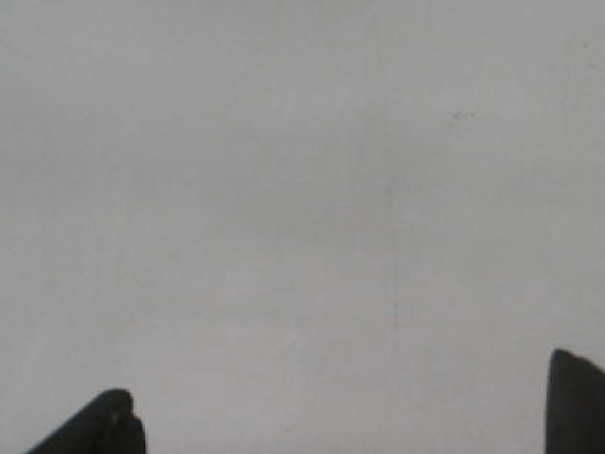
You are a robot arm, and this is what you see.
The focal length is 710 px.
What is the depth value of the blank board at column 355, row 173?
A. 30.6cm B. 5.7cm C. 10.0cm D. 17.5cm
A
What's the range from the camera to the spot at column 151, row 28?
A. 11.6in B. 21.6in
A
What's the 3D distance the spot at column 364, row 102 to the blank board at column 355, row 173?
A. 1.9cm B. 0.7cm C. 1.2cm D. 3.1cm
D
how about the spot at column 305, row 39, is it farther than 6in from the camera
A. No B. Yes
B
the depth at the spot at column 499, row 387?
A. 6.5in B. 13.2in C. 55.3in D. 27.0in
B
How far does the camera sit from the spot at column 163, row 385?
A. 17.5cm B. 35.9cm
B
